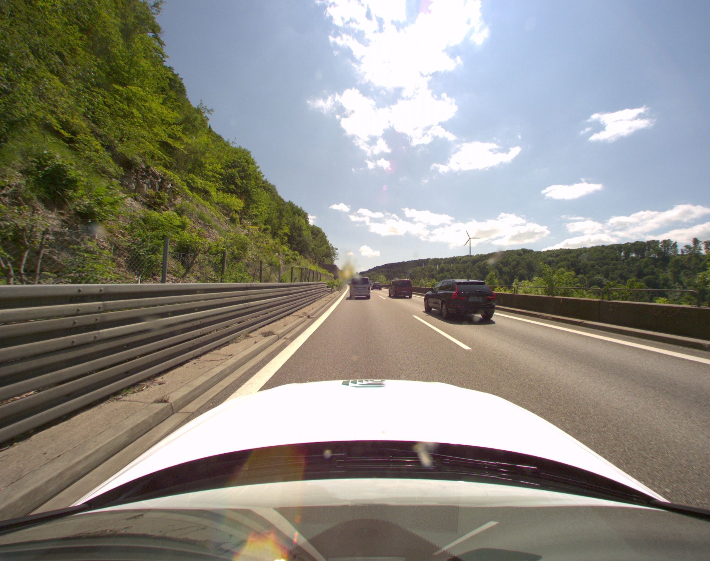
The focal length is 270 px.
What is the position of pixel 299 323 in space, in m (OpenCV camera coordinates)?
(-2.19, 1.62, 9.69)

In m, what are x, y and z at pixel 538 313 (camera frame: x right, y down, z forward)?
(7.36, 1.40, 10.93)

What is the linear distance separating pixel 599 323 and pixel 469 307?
12.4 ft

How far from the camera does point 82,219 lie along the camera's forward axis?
18.9 feet

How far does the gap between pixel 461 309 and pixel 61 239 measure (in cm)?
1056

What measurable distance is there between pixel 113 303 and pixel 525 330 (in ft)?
31.0

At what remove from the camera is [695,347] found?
18.9 feet

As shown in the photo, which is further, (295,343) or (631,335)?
(631,335)

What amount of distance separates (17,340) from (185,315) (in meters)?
2.15

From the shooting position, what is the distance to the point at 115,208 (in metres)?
6.34

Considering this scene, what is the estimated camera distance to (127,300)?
3.34m

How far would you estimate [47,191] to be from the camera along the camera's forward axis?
16.8ft

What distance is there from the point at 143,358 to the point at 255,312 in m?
4.00

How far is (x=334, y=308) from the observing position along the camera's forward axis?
15149 millimetres

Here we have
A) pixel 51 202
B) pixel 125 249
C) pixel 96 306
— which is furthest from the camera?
pixel 125 249

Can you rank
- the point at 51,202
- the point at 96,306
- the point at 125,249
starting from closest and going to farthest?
1. the point at 96,306
2. the point at 51,202
3. the point at 125,249

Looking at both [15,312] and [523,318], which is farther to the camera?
[523,318]

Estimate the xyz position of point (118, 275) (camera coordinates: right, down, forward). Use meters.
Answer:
(-4.51, -0.07, 4.97)

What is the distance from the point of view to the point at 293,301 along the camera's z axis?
38.7ft

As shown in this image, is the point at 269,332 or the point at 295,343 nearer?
the point at 295,343

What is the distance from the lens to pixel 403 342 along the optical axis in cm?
656

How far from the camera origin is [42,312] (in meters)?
2.44

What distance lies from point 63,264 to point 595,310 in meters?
14.2
